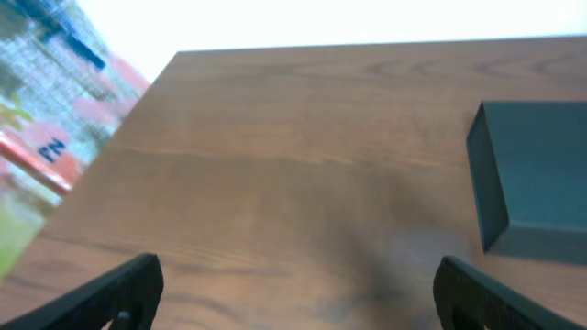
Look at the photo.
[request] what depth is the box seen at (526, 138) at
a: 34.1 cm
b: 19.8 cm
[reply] a: 34.1 cm
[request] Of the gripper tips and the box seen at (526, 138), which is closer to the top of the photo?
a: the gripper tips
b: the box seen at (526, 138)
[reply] b: the box seen at (526, 138)
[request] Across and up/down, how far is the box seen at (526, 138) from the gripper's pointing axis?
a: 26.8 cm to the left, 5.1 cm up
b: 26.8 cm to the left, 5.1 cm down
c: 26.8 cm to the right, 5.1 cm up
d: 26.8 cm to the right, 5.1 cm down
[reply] d: 26.8 cm to the right, 5.1 cm down
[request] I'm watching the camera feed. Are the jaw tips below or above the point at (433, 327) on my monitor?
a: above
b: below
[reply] a: above
